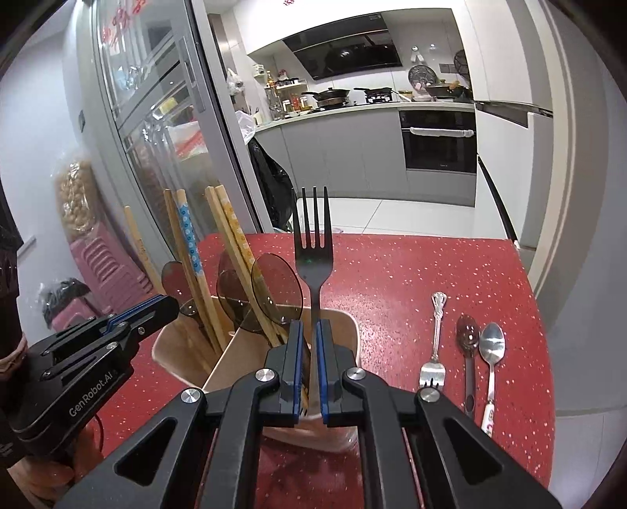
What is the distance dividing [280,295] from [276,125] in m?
2.112

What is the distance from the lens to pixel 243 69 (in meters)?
1.671

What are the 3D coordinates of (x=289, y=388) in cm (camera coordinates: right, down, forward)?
(-0.6, 4.1, 7.5)

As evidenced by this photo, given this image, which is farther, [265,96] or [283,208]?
[265,96]

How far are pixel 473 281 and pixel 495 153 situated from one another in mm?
571

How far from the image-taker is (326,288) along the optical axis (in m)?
0.366

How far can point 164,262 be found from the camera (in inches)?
41.53

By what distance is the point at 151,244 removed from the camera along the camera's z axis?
0.992 metres

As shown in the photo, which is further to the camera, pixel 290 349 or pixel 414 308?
pixel 414 308

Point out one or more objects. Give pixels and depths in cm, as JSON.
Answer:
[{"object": "dark fork", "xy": [313, 250], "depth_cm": 16.0}, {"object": "silver fork", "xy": [435, 340], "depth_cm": 23.9}, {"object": "holder", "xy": [345, 325], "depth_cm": 14.9}, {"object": "red table", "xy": [412, 274], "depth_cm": 34.3}]

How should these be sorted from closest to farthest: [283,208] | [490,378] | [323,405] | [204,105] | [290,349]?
[323,405] → [290,349] → [490,378] → [204,105] → [283,208]

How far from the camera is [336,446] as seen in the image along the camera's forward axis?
16.3 centimetres

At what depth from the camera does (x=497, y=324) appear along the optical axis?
0.214 metres

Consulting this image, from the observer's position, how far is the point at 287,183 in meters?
0.955

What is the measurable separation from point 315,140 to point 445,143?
1030mm

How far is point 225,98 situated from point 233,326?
51.5cm

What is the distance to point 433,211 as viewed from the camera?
153.6cm

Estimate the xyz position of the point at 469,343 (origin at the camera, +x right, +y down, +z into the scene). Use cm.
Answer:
(18.2, 8.5, 21.5)
